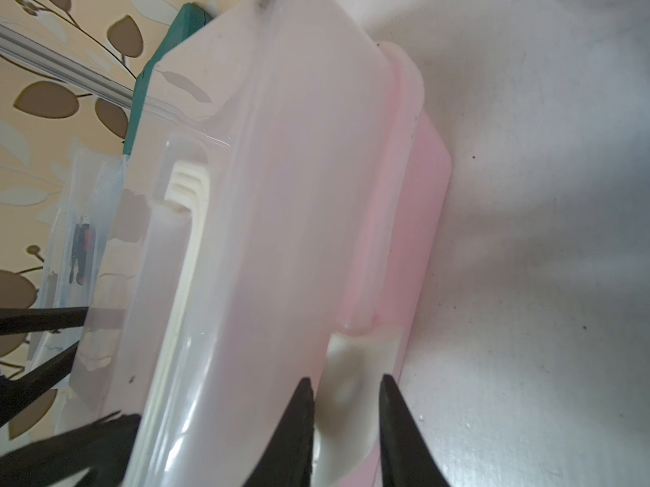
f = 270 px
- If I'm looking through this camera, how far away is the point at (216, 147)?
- 3.5 inches
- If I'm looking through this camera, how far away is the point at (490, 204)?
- 5.7 inches
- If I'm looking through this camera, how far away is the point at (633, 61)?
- 4.6 inches
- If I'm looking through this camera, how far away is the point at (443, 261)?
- 6.2 inches
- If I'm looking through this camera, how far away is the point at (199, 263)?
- 3.1 inches
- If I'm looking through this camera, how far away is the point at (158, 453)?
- 3.3 inches
